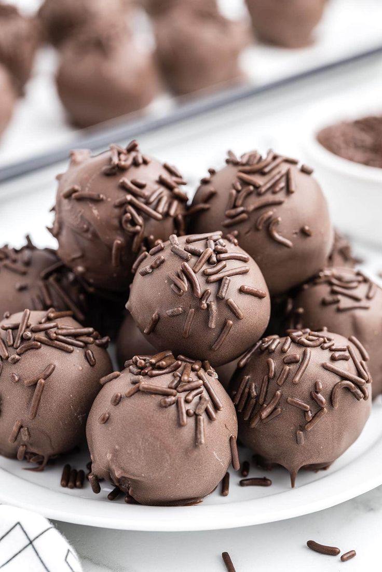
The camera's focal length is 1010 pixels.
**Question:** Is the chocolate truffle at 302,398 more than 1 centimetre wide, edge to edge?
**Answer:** Yep.

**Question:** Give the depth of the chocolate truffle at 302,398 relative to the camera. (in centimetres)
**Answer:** 23.7 centimetres.

